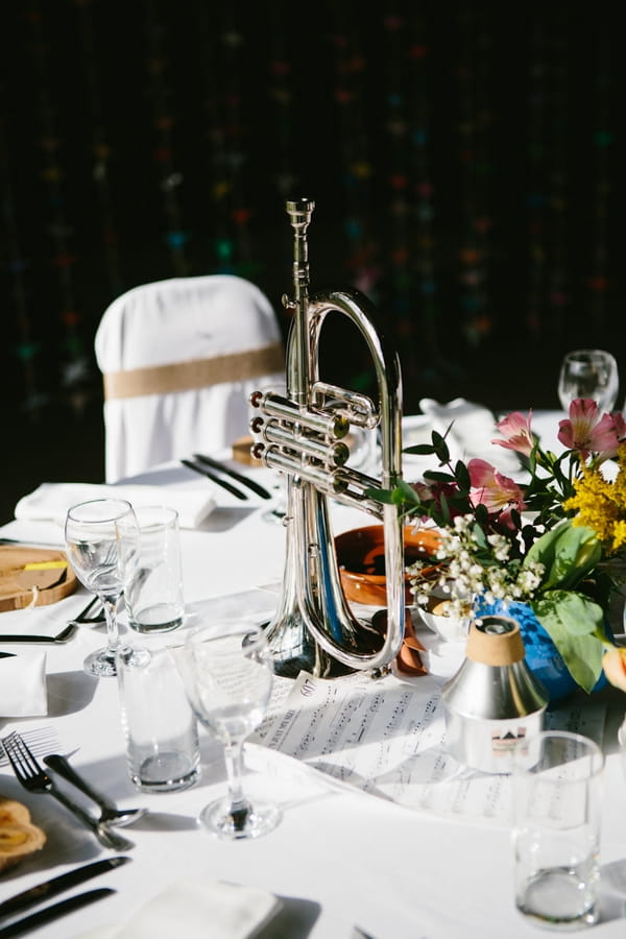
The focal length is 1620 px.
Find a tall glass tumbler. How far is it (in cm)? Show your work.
Position in the image: (556, 828)
Opposite edges: (554, 730), (558, 929)
Apparent size = sqrt((558 - 554)^2 + (929 - 730)^2) = 199 px
Real size: about 15.2 cm
Depth = focal length * real size / apparent size = 1620 * 15.2 / 199 = 123.7 cm
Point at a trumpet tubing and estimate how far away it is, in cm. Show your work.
Position in the image: (330, 475)
Opposite edges: (313, 203), (334, 671)
Apparent size = sqrt((334 - 313)^2 + (671 - 203)^2) = 468 px
Real size: about 43.6 cm
Depth = focal length * real size / apparent size = 1620 * 43.6 / 468 = 150.9 cm
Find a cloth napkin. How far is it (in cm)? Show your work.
Position in the image: (73, 494)
Opposite edges: (21, 500), (213, 502)
Apparent size = sqrt((213 - 21)^2 + (502 - 500)^2) = 192 px
Real size: about 23.6 cm
Depth = focal length * real size / apparent size = 1620 * 23.6 / 192 = 199.1 cm
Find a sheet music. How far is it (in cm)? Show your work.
Position in the image: (396, 742)
Opposite edges: (268, 717), (600, 742)
Apparent size = sqrt((600 - 268)^2 + (742 - 717)^2) = 333 px
Real size: about 29.7 cm
Depth = focal length * real size / apparent size = 1620 * 29.7 / 333 = 144.5 cm
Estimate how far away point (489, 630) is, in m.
1.368
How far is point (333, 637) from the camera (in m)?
1.532
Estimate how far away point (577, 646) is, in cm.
140.3
